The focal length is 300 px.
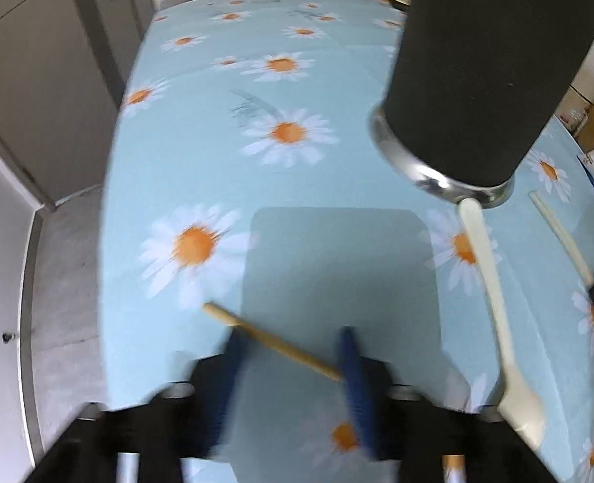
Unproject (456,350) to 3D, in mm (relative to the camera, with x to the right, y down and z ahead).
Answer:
(76, 50, 121)

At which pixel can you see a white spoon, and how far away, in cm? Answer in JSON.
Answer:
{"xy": [495, 298], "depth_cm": 13.3}

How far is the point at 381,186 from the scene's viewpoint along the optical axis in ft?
0.553

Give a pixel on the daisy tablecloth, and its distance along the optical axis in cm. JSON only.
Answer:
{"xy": [292, 240], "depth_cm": 14.9}

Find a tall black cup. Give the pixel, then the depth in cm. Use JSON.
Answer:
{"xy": [485, 60], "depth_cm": 9.6}

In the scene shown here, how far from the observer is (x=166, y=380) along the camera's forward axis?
0.113 m

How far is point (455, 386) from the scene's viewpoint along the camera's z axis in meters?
0.112

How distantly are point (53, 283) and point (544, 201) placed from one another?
5.223ft

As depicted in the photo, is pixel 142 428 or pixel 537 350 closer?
pixel 142 428

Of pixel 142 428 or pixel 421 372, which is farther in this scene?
pixel 421 372

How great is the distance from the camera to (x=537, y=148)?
0.207 m

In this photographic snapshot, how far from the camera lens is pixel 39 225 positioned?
1176mm

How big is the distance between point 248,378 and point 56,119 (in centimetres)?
138.3

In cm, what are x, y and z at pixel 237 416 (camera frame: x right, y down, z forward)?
(-2.4, 7.2, 10.7)

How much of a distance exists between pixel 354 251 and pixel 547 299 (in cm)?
13.0

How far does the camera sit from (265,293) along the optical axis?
0.442 ft

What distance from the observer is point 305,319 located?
0.129 meters

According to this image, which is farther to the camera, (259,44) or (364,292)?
(259,44)

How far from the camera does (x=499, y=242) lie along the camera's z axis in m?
0.152

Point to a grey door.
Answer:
(25,85)

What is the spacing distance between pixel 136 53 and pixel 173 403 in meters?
1.204

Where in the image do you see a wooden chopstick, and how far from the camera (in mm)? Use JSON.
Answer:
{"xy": [272, 344], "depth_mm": 123}
